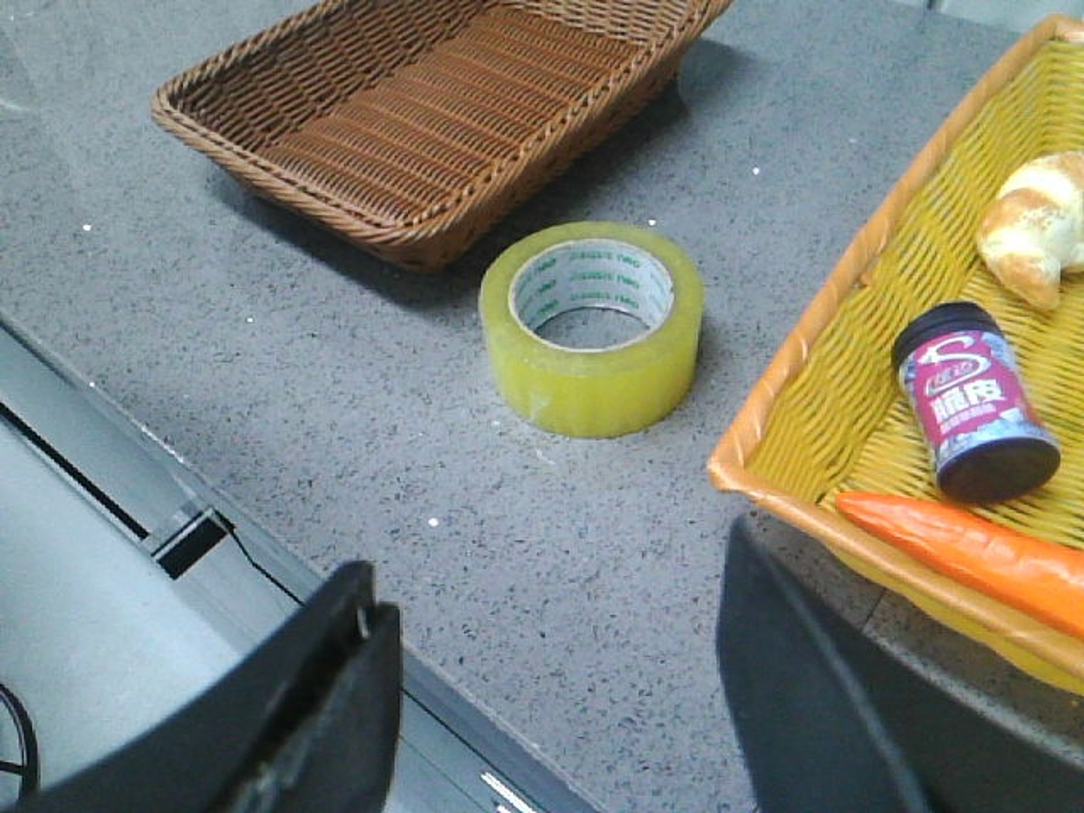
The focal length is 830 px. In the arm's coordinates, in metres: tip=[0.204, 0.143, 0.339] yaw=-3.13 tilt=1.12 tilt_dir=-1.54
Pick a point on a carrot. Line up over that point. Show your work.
Carrot: pixel (1034, 575)
Spot straight below the gripper: below the picture
Offset right in the picture ≈ 0.167 m
Offset up in the picture ≈ 0.105 m
Picture right, in the arm's axes = (cos(yaw), sin(yaw)) = (cos(-3.13), sin(-3.13)) = (-1.000, -0.012)
Picture up, in the arm's axes = (-sin(yaw), cos(yaw)) = (0.012, -1.000)
Move = offset right × picture right + offset up × picture up = 0.167 × (-1.000, -0.012) + 0.105 × (0.012, -1.000) = (-0.166, -0.107) m
Goal = tip + move = (0.204, 0.143) + (-0.166, -0.107) = (0.038, 0.036) m
Length of the move = √((-0.166)² + (-0.107)²) = 0.197 m
Lined up already (within 0.02 m)? 0.197 ≥ 0.02, so no
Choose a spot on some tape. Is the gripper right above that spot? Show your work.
Tape: pixel (612, 390)
Spot straight below the gripper: below the picture
Offset right in the picture ≈ 0.020 m
Offset up in the picture ≈ 0.209 m
Picture right, in the arm's axes = (cos(yaw), sin(yaw)) = (cos(-3.13), sin(-3.13)) = (-1.000, -0.012)
Picture up, in the arm's axes = (-sin(yaw), cos(yaw)) = (0.012, -1.000)
Move = offset right × picture right + offset up × picture up = 0.020 × (-1.000, -0.012) + 0.209 × (0.012, -1.000) = (-0.017, -0.209) m
Goal = tip + move = (0.204, 0.143) + (-0.017, -0.209) = (0.187, -0.066) m
Length of the move = √((-0.017)² + (-0.209)²) = 0.210 m
Lined up (within 0.02 m)? 0.210 ≥ 0.02, so no
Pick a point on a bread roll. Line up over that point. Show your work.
Bread roll: pixel (1034, 224)
Spot straight below the gripper: below the picture
Offset right in the picture ≈ 0.235 m
Offset up in the picture ≈ 0.290 m
Picture right, in the arm's axes = (cos(yaw), sin(yaw)) = (cos(-3.13), sin(-3.13)) = (-1.000, -0.012)
Picture up, in the arm's axes = (-sin(yaw), cos(yaw)) = (0.012, -1.000)
Move = offset right × picture right + offset up × picture up = 0.235 × (-1.000, -0.012) + 0.290 × (0.012, -1.000) = (-0.232, -0.293) m
Goal = tip + move = (0.204, 0.143) + (-0.232, -0.293) = (-0.028, -0.150) m
Length of the move = √((-0.232)² + (-0.293)²) = 0.374 m
Lined up already (within 0.02 m)? 0.374 ≥ 0.02, so no
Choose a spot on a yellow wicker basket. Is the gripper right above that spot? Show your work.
Yellow wicker basket: pixel (822, 427)
Spot straight below the gripper: below the picture
Offset right in the picture ≈ 0.110 m
Offset up in the picture ≈ 0.181 m
Picture right, in the arm's axes = (cos(yaw), sin(yaw)) = (cos(-3.13), sin(-3.13)) = (-1.000, -0.012)
Picture up, in the arm's axes = (-sin(yaw), cos(yaw)) = (0.012, -1.000)
Move = offset right × picture right + offset up × picture up = 0.110 × (-1.000, -0.012) + 0.181 × (0.012, -1.000) = (-0.108, -0.182) m
Goal = tip + move = (0.204, 0.143) + (-0.108, -0.182) = (0.096, -0.039) m
Length of the move = √((-0.108)² + (-0.182)²) = 0.212 m
Lined up (within 0.02 m)? 0.212 ≥ 0.02, so no
